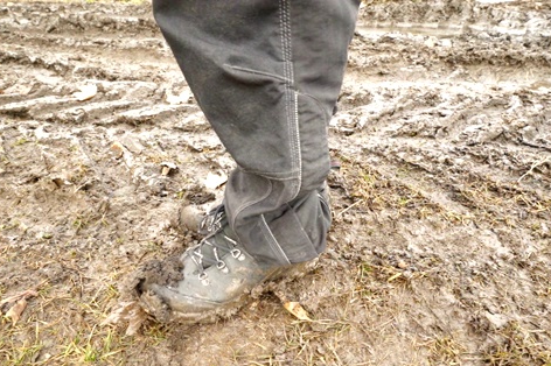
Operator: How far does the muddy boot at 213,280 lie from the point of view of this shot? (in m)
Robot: 0.685 metres
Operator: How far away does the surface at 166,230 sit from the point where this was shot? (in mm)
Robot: 860 millimetres
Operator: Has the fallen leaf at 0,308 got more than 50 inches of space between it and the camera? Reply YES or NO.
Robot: NO
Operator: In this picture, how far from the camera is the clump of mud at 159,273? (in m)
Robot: 0.694 metres
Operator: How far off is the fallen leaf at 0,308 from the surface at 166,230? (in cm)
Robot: 30.3 centimetres
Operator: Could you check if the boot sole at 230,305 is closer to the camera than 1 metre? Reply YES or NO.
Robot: YES
